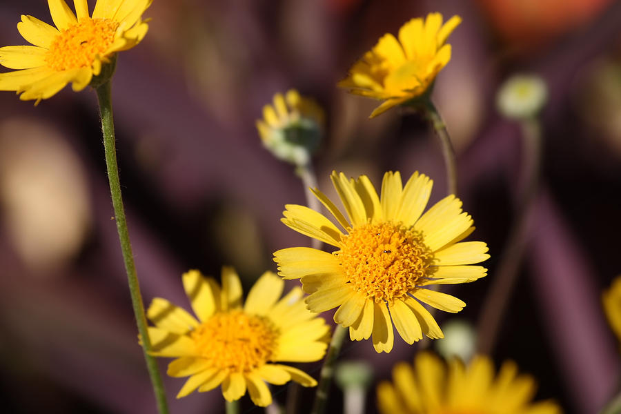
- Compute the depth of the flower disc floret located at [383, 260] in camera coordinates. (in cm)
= 14.1
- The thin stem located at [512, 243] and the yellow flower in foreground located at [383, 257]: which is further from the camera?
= thin stem
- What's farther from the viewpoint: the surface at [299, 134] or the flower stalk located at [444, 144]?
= surface at [299, 134]
